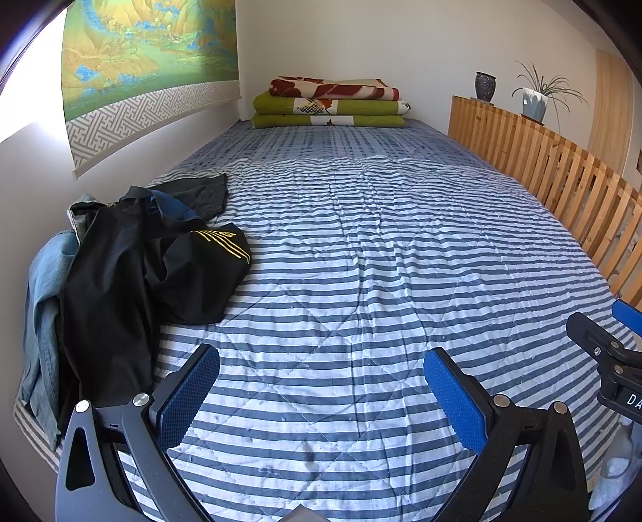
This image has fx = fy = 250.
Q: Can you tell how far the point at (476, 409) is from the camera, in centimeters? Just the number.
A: 6
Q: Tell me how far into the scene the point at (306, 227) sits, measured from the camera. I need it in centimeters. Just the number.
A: 51
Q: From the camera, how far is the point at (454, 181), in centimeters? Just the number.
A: 70
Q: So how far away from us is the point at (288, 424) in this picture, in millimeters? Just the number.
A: 241
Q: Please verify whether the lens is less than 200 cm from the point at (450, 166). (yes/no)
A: yes
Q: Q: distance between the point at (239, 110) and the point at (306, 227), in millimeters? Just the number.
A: 1968
